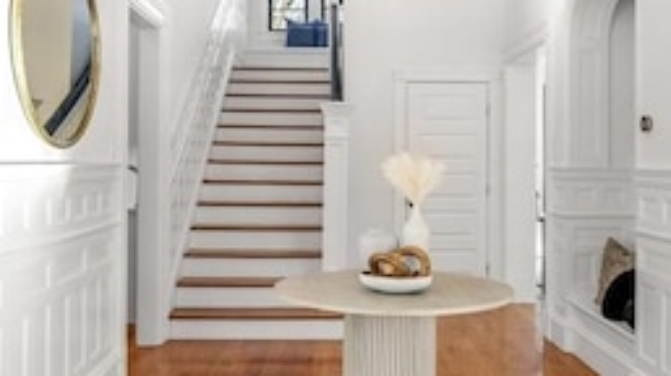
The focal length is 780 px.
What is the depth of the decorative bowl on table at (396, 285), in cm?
299.2
